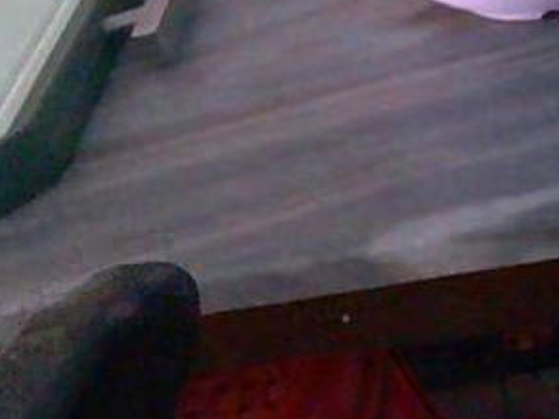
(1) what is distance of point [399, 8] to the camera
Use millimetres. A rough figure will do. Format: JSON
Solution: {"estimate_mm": 285}
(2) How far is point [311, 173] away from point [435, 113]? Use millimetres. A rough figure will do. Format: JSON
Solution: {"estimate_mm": 41}
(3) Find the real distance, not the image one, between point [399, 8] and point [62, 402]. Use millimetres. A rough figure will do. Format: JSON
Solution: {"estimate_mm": 242}
